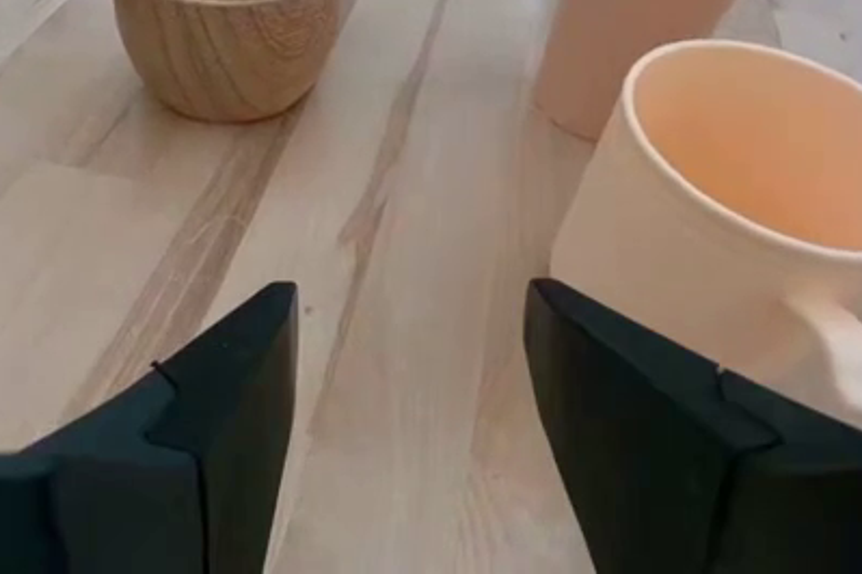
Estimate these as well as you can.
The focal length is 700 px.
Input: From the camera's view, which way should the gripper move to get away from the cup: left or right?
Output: left
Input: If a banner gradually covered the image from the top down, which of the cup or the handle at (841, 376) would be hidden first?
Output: the cup
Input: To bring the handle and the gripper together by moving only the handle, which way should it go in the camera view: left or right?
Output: left
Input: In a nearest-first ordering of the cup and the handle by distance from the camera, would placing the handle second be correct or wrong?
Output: wrong
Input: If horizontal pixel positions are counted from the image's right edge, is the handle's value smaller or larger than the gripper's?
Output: smaller
